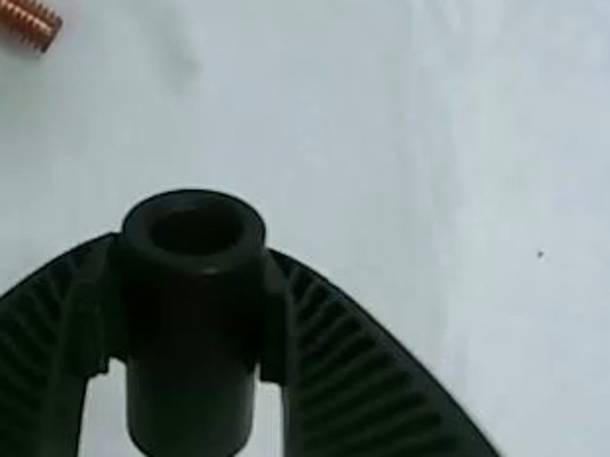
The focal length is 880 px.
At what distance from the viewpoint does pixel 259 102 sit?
190mm

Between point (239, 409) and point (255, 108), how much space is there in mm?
74

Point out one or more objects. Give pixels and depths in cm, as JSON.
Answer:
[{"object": "black sleeve", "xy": [192, 358], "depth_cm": 12.9}]

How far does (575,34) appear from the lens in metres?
0.191

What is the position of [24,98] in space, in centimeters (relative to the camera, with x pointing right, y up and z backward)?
(-6.1, 2.8, -18.6)

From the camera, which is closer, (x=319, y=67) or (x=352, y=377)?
(x=352, y=377)

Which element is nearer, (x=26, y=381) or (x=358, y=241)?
(x=26, y=381)

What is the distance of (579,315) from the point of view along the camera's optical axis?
21.1 centimetres

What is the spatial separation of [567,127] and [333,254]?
0.058 m

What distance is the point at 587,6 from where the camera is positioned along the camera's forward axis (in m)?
0.189

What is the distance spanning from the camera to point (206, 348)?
129 millimetres

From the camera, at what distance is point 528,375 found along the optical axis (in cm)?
21.4

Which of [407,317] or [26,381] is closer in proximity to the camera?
[26,381]

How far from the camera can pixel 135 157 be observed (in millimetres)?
192

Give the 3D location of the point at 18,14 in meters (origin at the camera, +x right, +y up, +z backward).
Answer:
(-0.059, 0.044, -0.175)

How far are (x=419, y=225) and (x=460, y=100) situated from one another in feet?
0.096

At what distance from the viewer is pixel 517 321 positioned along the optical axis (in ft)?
0.689

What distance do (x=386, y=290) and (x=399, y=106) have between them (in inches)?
1.67
